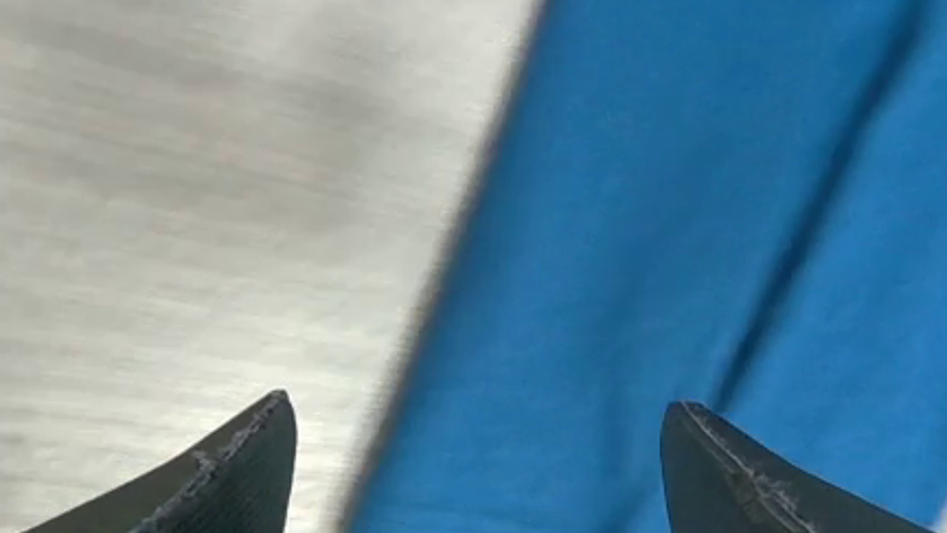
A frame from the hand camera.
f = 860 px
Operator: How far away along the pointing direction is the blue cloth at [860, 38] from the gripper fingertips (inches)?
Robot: 5.4 in.
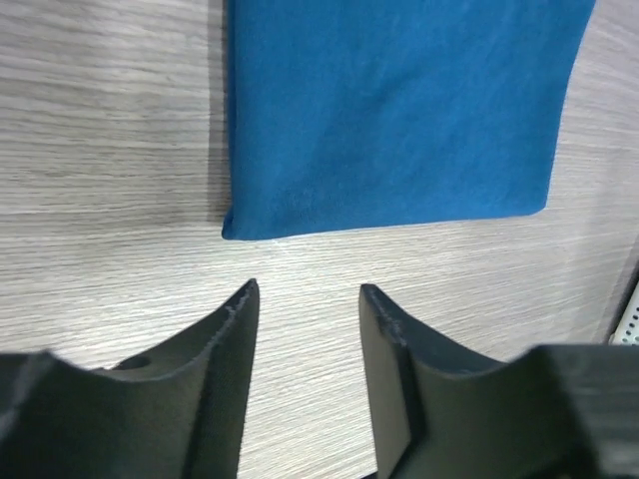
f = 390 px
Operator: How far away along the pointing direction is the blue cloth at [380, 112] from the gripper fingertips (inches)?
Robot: 3.6 in.
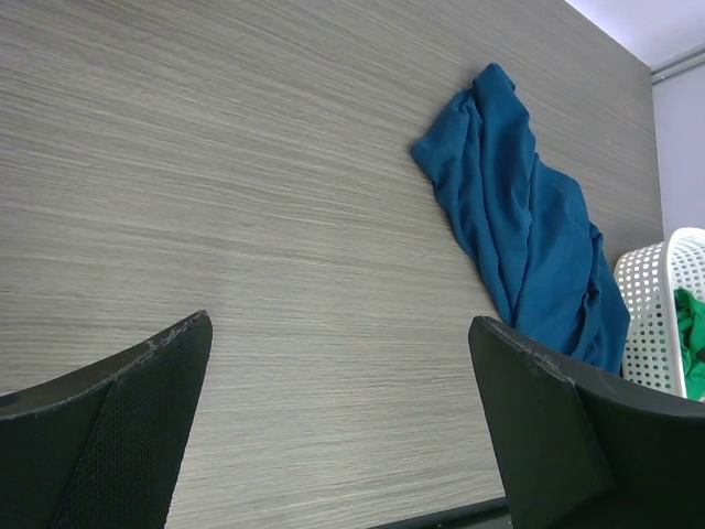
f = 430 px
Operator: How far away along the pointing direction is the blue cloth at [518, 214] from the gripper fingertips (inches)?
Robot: 10.1 in.
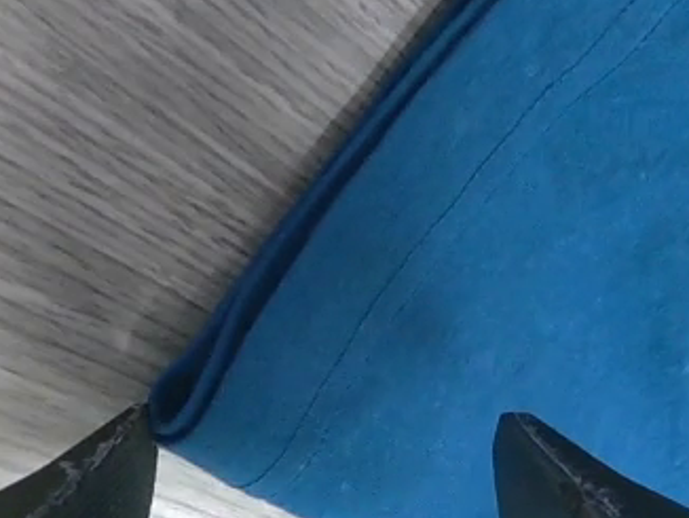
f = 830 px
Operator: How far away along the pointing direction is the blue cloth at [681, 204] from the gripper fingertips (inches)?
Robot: 2.1 in.
